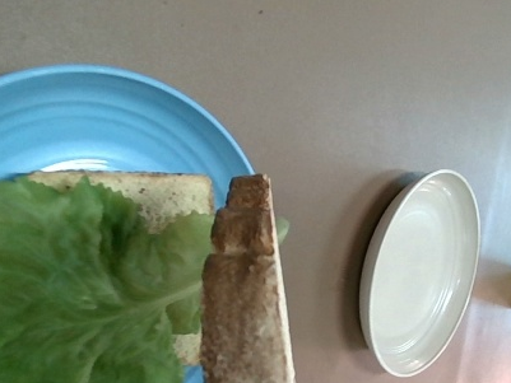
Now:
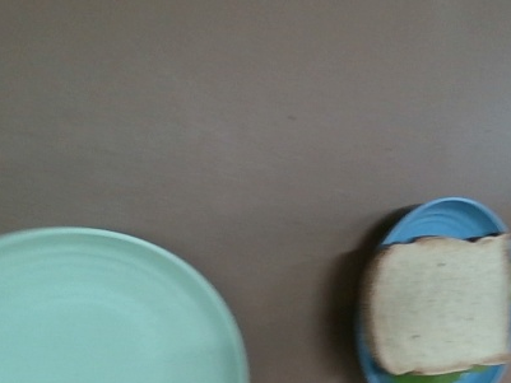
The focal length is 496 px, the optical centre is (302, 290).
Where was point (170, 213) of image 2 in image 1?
out of view
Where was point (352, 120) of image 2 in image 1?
out of view
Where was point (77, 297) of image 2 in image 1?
out of view
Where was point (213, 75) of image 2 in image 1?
out of view
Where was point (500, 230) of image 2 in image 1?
[243, 172]
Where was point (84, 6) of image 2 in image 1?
out of view
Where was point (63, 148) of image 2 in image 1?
out of view
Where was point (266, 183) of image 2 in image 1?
out of view
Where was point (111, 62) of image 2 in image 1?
out of view
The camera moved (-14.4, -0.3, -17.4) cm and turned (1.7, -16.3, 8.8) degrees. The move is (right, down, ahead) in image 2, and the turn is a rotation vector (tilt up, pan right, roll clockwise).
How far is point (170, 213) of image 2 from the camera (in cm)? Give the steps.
Match in image 1: out of view, so can't triangulate
Depth by eye: about 31.0 cm
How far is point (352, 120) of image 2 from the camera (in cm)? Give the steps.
Match in image 1: out of view, so can't triangulate
Depth by eye: about 38.0 cm
